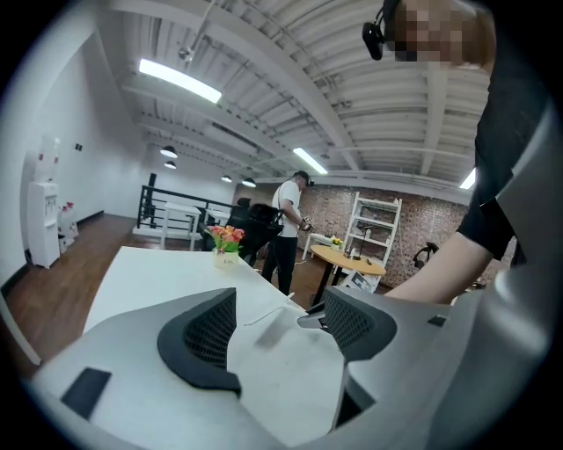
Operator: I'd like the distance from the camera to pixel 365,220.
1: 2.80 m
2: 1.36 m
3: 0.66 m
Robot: 1
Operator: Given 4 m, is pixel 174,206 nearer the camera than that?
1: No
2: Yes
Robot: 2
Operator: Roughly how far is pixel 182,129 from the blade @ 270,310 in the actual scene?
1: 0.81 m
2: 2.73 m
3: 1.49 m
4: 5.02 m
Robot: 4
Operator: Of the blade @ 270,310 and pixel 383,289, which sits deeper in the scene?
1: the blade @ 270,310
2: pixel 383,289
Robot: 2
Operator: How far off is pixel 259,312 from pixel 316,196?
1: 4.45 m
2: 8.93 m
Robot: 1
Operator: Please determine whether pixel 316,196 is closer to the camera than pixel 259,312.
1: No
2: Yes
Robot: 1
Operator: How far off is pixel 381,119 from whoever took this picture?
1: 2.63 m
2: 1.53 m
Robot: 2
